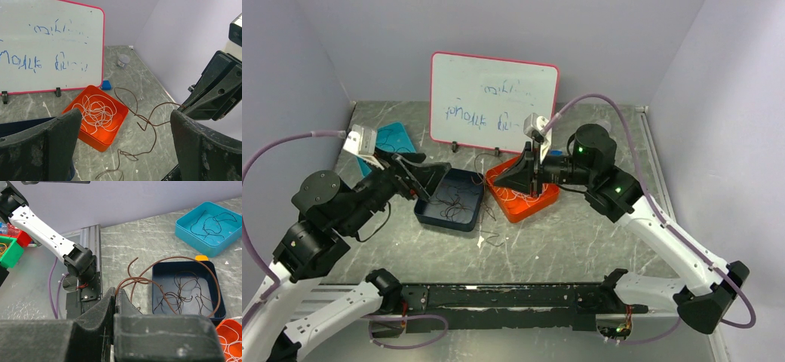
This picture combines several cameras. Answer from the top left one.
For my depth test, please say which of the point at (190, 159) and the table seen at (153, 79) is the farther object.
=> the table seen at (153, 79)
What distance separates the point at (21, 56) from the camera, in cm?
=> 51.0 cm
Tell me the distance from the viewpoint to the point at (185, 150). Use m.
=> 0.102 m
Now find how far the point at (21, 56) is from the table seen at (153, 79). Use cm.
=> 64.4 cm
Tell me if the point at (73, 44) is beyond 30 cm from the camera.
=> yes
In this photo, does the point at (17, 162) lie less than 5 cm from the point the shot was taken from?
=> no
